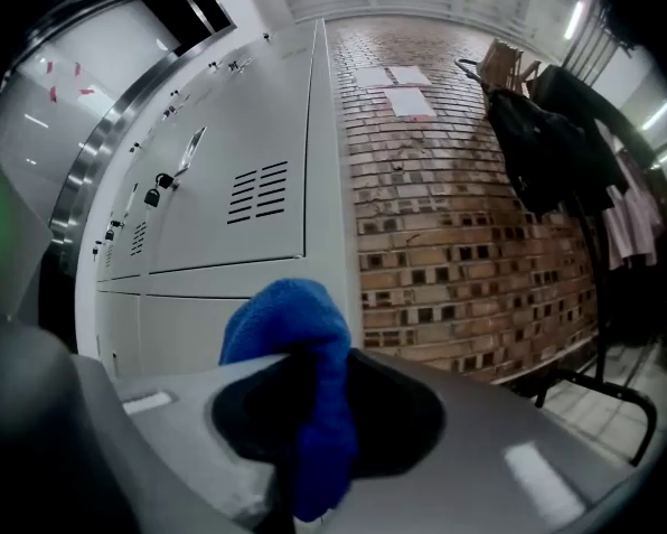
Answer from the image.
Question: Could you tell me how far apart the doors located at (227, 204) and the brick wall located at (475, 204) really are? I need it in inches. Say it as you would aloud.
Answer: thirty inches

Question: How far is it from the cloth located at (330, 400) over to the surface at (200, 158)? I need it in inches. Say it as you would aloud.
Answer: thirteen inches

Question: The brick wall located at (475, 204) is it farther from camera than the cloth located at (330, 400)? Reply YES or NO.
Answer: YES

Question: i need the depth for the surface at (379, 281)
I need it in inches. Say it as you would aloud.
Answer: twenty-one inches

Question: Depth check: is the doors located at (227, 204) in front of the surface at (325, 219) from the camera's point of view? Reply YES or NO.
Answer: NO

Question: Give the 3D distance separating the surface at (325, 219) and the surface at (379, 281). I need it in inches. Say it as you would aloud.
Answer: seventeen inches

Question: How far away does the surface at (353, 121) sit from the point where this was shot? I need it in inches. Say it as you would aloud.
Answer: twenty-seven inches

